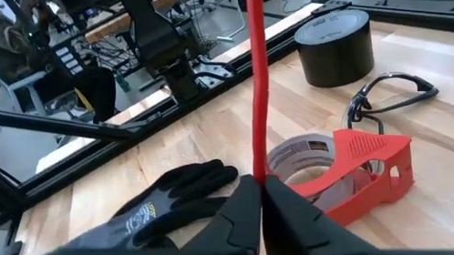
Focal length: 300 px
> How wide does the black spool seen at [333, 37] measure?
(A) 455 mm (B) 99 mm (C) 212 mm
B
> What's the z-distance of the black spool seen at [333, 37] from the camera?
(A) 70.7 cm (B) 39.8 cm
B
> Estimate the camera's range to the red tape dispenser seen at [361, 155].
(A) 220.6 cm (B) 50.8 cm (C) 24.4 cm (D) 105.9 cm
C
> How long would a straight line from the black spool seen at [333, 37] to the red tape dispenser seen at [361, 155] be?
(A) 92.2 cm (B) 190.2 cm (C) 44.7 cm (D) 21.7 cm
D
